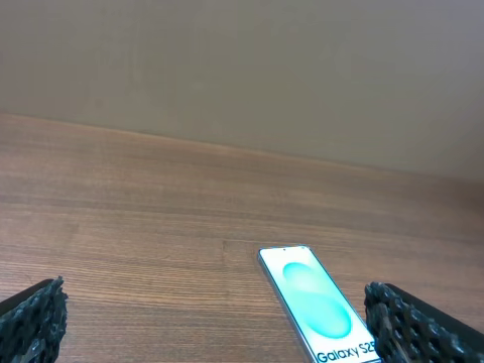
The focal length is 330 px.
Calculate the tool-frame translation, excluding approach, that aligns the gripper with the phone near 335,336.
10.2 centimetres to the right; 18.1 centimetres down
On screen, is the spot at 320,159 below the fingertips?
no
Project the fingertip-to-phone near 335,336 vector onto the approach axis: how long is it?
13.1 centimetres
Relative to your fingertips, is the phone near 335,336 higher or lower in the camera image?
lower
